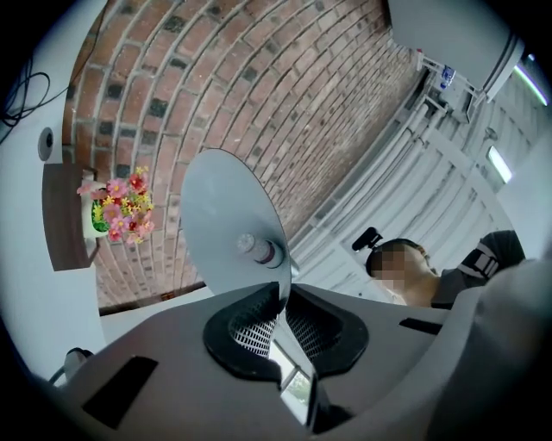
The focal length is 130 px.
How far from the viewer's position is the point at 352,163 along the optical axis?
1.145 m

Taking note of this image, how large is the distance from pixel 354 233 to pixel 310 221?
2.073 feet

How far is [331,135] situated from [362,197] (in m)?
0.860

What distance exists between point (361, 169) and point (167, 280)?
1963 mm

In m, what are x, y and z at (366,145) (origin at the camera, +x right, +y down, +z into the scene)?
(0.881, -0.754, 1.060)

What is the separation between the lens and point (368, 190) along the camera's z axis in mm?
1180

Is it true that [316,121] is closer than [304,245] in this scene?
Yes

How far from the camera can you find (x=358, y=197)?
123.0cm

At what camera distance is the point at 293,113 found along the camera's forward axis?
40.7 cm

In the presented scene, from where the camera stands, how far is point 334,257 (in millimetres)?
1771

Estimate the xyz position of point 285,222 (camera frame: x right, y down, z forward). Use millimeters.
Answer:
(53, 17, 1174)

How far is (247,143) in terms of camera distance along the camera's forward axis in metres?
0.403

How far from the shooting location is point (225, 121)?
0.992 ft

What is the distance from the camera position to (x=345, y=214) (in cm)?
132.4

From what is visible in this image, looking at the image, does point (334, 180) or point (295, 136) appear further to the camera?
point (334, 180)

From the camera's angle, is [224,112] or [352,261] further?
[352,261]

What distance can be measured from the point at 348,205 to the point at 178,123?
1.458 m
